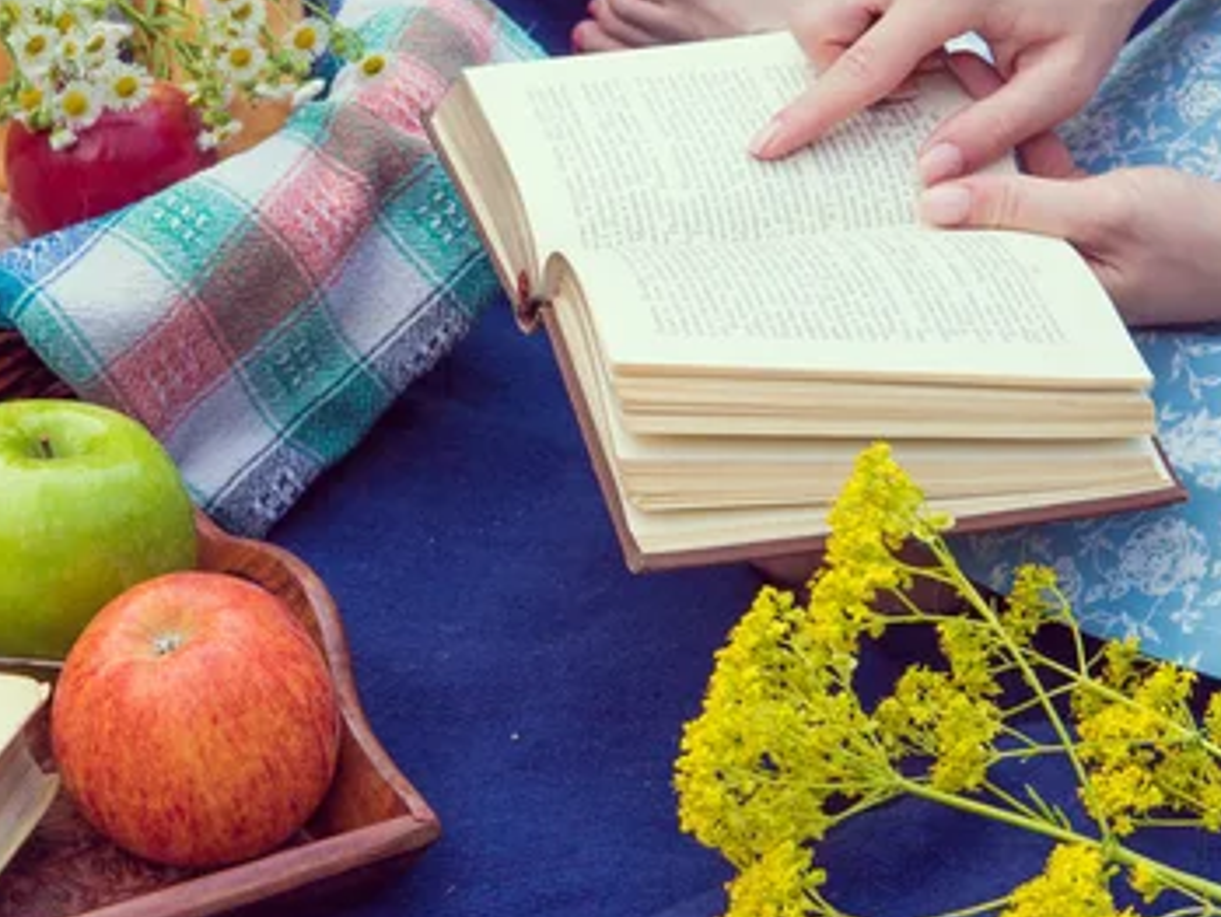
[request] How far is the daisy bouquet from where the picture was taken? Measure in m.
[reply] 1.148
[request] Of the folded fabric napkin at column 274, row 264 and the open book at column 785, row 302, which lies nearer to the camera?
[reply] open book
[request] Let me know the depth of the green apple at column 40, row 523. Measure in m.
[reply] 1.031
